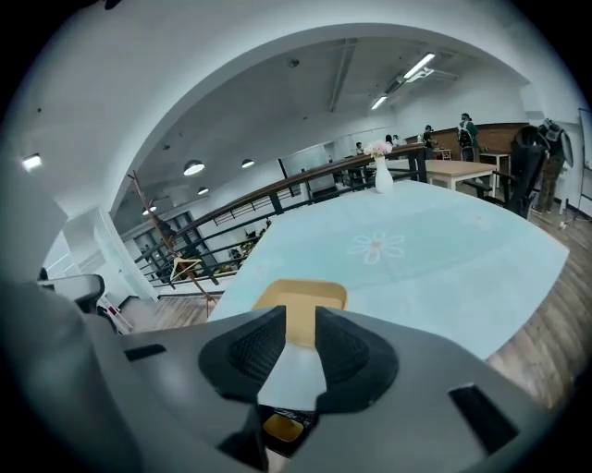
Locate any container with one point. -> column 301, row 298
